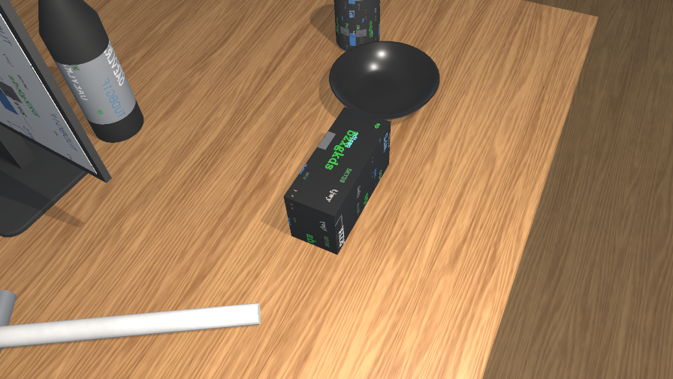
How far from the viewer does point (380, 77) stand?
91.4 centimetres

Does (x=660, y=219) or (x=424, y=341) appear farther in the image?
(x=660, y=219)

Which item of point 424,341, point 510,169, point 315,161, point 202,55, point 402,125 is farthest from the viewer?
point 202,55

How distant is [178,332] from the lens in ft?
2.173

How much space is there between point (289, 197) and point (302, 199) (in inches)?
0.62

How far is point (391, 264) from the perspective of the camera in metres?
0.713

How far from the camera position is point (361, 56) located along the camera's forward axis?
2.982 ft

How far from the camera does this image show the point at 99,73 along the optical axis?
763 mm

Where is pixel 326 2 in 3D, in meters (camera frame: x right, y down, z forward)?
(-0.019, -0.343, 1.049)

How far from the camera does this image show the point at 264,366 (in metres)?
0.641

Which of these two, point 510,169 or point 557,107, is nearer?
point 510,169

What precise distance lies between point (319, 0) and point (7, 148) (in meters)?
0.578

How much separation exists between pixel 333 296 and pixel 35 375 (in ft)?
1.148

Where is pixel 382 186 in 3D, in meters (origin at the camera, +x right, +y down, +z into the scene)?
(0.064, -0.004, 0.786)

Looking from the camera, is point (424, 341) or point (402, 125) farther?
point (402, 125)

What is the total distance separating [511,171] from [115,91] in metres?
0.563

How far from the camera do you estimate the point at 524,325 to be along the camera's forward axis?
1.565 m

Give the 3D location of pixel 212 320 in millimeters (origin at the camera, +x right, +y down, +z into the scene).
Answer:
(-141, 150, 653)

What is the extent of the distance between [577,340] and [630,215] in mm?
477

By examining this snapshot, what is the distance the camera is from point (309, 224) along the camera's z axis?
69.7 centimetres

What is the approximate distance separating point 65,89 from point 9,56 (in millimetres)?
459

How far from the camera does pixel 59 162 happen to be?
2.715 feet

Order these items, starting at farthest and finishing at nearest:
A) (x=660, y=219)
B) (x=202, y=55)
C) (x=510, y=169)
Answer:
(x=660, y=219) > (x=202, y=55) > (x=510, y=169)
